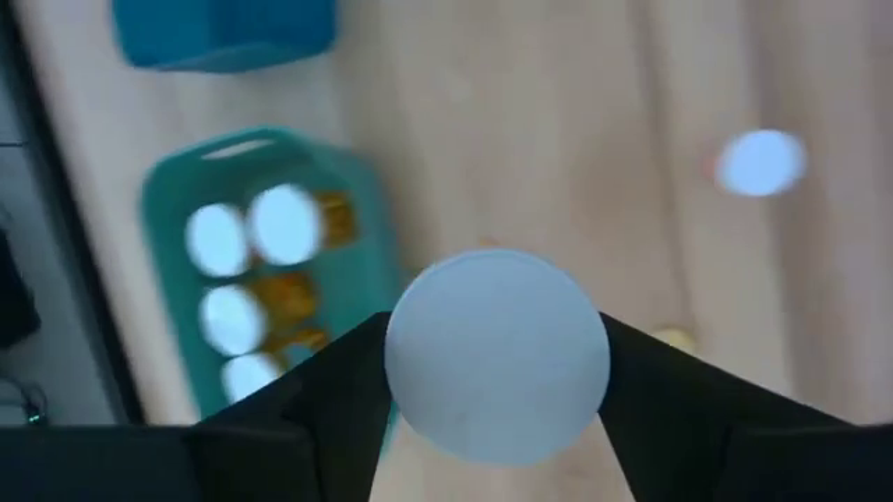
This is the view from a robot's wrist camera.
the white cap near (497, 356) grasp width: 4 centimetres.
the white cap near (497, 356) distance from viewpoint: 9 centimetres.
